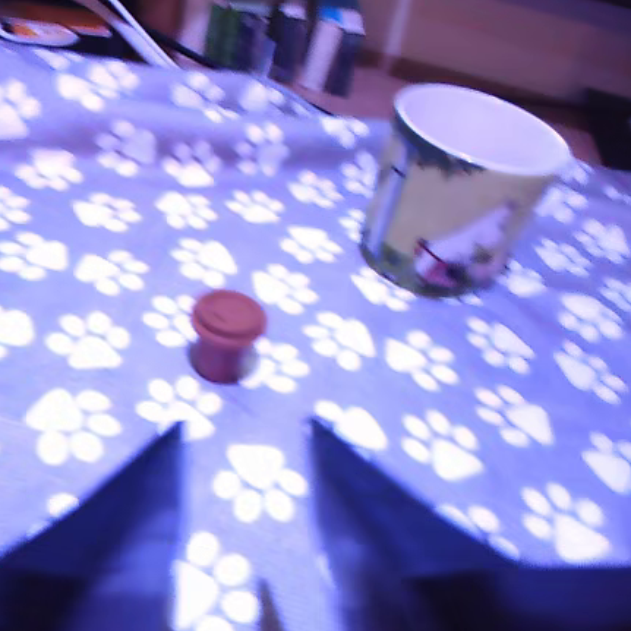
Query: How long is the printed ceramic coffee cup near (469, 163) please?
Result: approximately 10.9 cm
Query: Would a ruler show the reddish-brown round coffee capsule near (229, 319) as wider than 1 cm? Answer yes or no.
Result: yes
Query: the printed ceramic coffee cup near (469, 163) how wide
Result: approximately 7.1 cm
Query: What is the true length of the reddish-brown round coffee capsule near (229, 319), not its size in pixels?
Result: approximately 3.7 cm
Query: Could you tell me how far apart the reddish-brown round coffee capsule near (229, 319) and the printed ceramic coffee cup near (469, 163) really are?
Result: approximately 12.9 cm
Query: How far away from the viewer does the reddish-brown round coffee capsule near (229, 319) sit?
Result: approximately 25.5 cm
